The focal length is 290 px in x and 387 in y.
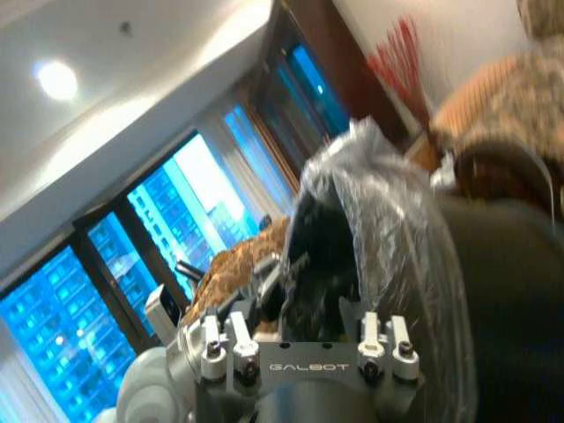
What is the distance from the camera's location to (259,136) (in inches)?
154.57

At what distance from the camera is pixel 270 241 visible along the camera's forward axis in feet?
6.08

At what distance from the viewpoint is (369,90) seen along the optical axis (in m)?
2.51

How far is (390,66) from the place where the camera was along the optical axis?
7.087 feet
